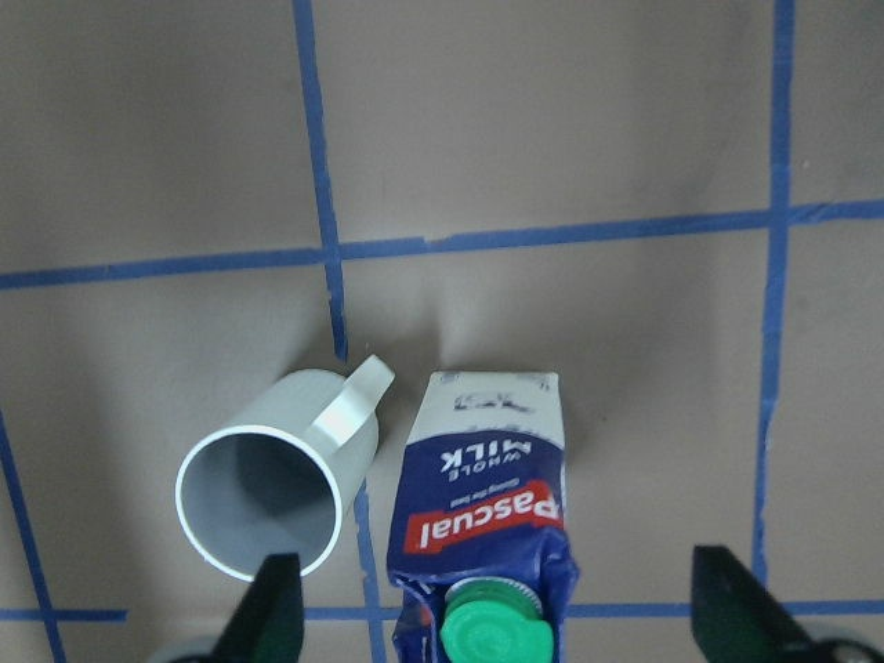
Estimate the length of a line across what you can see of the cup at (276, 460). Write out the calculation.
True size ≈ 11.8 cm
Opposite edges: (228, 573), (317, 369)
Size in the image = sqrt((317 - 228)^2 + (573 - 369)^2) = 223 px
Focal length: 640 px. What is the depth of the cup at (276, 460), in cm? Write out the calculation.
Depth = focal length * true size / size in the image = 640 * 11.8 / 223 = 33.9 cm
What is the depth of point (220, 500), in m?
0.331
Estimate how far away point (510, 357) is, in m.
0.371
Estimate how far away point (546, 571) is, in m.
0.205
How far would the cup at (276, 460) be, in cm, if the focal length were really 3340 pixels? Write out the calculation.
Depth = focal length * true size / size in the image = 3340 * 11.8 / 223 = 176.7 cm
